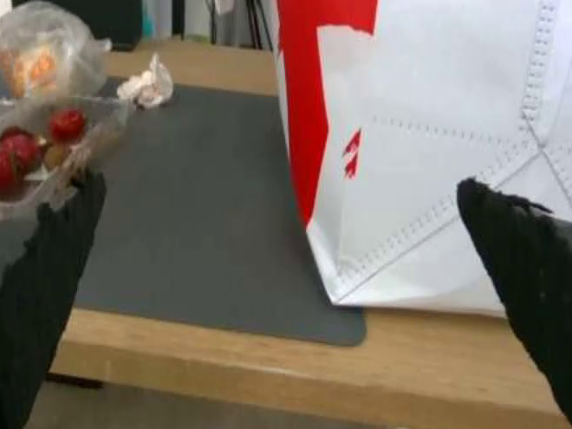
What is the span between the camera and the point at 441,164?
255 mm

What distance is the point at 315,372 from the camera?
25.6 cm

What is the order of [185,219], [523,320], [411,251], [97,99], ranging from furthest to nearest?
[97,99] → [185,219] → [411,251] → [523,320]

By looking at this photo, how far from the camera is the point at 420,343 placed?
0.280 m

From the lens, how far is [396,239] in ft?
0.881

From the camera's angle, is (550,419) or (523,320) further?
(550,419)

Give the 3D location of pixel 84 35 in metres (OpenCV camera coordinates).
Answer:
(-0.243, -0.162, 0.482)

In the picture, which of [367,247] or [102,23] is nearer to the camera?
[367,247]

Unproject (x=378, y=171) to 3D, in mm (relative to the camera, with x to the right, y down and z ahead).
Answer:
(55, -20, 259)

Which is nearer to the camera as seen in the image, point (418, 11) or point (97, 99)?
point (418, 11)

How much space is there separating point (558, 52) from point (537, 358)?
18.6 centimetres

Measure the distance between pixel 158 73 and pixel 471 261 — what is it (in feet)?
1.331

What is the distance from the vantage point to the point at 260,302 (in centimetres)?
29.6

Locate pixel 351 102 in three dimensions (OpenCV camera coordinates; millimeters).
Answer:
(38, -50, 253)

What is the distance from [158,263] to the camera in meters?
0.311

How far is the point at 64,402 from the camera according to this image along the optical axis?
1.129 m

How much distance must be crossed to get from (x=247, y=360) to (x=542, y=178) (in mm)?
188

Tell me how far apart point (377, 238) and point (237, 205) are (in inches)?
6.03

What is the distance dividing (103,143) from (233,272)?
196mm

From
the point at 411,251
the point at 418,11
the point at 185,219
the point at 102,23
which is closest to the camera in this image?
the point at 418,11

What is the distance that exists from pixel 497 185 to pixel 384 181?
2.50 inches

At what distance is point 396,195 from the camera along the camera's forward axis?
0.857 feet

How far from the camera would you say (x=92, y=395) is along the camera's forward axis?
1166mm
